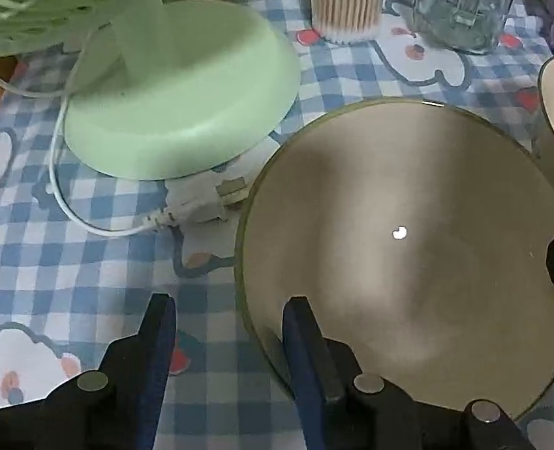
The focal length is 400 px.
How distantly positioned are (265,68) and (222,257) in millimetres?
124

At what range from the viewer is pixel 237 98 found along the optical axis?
0.749 feet

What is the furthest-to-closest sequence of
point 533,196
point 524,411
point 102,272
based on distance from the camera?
point 102,272 > point 533,196 > point 524,411

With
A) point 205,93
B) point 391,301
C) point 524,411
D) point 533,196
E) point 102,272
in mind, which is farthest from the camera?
point 205,93

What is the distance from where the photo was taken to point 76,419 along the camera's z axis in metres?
0.062

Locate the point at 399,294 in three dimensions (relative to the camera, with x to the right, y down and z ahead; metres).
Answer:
(0.054, 0.030, 0.169)

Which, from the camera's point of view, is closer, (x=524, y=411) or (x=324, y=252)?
(x=524, y=411)

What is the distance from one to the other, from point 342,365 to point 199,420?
0.343ft

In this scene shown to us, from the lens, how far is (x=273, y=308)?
133mm

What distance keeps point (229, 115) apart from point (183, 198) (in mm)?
55

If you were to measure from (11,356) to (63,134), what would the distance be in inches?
5.98

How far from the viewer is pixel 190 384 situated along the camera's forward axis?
0.171 m

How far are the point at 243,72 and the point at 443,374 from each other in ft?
0.657

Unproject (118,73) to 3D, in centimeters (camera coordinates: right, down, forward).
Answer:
(-10.4, -10.1, 23.8)

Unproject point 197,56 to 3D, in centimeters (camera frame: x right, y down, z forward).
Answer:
(-5.0, -11.1, 24.3)

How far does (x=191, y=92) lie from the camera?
230 millimetres

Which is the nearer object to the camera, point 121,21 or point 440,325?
point 440,325

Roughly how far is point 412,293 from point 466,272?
0.026 meters

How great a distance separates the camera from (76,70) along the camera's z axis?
0.241 meters

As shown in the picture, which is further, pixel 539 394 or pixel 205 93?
pixel 205 93

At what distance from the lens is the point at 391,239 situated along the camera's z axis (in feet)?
0.573

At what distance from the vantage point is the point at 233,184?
0.220 m

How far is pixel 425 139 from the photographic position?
6.37 inches
